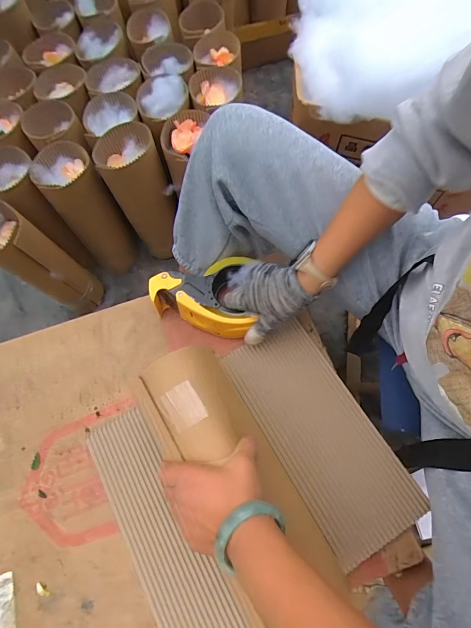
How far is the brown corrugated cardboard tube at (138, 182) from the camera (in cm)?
66.0
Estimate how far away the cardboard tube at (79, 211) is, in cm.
63.8
